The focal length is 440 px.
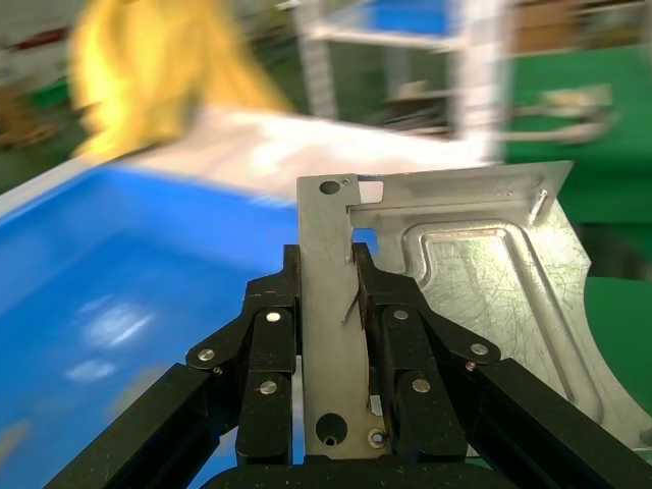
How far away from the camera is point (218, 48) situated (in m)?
1.052

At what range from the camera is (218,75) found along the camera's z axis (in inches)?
41.91

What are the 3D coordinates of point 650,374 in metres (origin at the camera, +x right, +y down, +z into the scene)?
(0.416, 0.168, 0.593)

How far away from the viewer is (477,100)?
77.4cm

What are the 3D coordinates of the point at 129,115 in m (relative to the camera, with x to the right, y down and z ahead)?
(-0.422, -0.277, 0.926)

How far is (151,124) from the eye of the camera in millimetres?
965

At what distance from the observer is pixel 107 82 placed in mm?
895

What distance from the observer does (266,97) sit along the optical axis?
1.154m

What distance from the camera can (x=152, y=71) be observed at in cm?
93.7

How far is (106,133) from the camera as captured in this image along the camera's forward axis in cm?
93.4

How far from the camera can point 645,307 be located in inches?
27.28

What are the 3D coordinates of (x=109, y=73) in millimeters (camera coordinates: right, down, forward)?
(-450, -355, 891)

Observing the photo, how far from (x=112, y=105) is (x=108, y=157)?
0.370 feet

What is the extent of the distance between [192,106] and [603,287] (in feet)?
3.022
